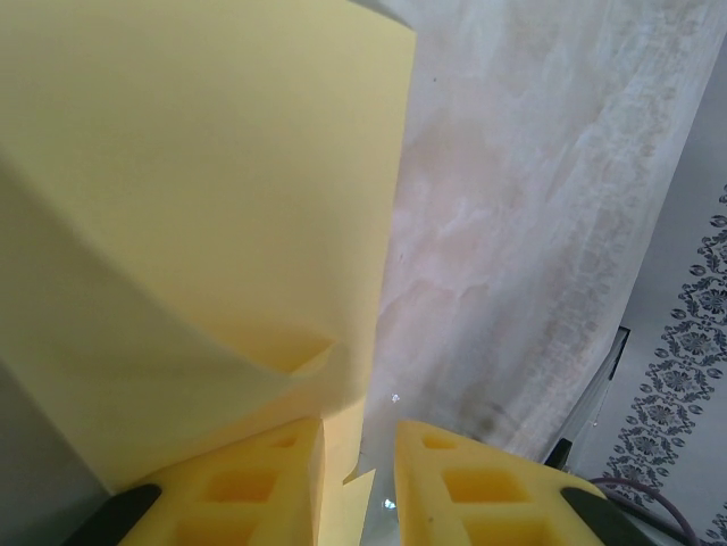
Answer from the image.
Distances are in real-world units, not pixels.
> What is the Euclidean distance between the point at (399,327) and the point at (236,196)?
60 mm.
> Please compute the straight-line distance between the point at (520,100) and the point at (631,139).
149 mm.
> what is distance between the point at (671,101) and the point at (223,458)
328 mm.
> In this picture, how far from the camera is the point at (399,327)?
110 mm.
